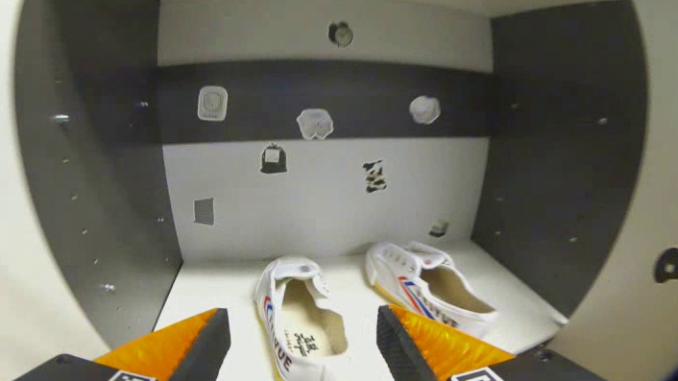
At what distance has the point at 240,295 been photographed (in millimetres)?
366

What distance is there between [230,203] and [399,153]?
0.253 meters

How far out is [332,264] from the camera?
1.490ft

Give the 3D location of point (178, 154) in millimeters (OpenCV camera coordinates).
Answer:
(-214, -52, 367)

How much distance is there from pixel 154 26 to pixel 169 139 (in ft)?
0.569

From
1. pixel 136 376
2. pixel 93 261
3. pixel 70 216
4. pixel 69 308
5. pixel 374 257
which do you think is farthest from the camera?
pixel 374 257

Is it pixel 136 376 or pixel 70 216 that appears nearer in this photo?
pixel 136 376

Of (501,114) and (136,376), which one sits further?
(501,114)

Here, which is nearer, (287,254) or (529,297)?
(529,297)

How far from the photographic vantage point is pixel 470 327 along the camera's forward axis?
0.246m

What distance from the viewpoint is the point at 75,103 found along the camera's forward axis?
14.7 centimetres

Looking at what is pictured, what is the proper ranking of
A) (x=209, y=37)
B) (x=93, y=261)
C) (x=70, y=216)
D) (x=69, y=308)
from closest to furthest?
(x=69, y=308) < (x=70, y=216) < (x=93, y=261) < (x=209, y=37)

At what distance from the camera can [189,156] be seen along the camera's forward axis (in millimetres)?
372

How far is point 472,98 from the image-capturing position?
42.9 cm

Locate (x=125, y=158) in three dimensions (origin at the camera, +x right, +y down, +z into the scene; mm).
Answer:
(-205, -32, 242)

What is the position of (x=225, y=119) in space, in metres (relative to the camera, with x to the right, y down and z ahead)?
(-0.146, -0.103, 0.366)

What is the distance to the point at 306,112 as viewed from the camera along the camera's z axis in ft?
1.270

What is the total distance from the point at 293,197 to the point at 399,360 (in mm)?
338

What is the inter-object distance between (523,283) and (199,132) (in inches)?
20.36

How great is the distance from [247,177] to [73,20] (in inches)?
12.18

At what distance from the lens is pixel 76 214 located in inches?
6.05

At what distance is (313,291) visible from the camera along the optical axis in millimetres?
287

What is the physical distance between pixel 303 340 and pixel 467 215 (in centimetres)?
35.8
